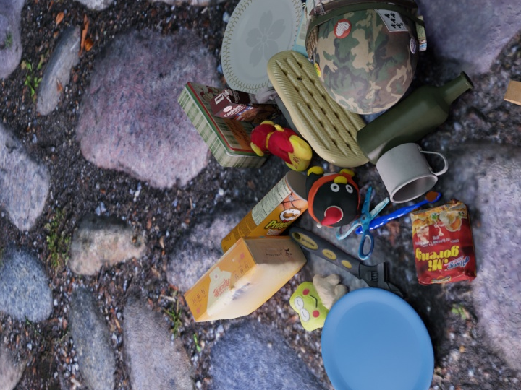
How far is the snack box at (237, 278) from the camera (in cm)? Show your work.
Edges: (197, 321), (288, 236)
Real size: about 23.7 cm
Size in pixels = sqrt((288 - 197)^2 + (321 - 236)^2) = 125 px
Focal length: about 660 px
Depth = focal length * real size / size in pixels = 660 * 23.7 / 125 = 125.1 cm
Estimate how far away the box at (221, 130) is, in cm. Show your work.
Edges: (195, 83), (252, 167)
Real size: about 20.4 cm
Size in pixels = sqrt((252 - 195)^2 + (167 - 83)^2) = 102 px
Depth = focal length * real size / size in pixels = 660 * 20.4 / 102 = 132.0 cm
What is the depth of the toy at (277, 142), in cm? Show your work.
Edges: (251, 132), (311, 158)
Real size: about 12.4 cm
Size in pixels = sqrt((311 - 251)^2 + (158 - 132)^2) = 65 px
Depth = focal length * real size / size in pixels = 660 * 12.4 / 65 = 125.9 cm
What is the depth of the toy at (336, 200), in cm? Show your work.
Edges: (340, 169), (340, 226)
Real size: about 9.9 cm
Size in pixels = 226 - 169 = 57 px
Depth = focal length * real size / size in pixels = 660 * 9.9 / 57 = 114.6 cm
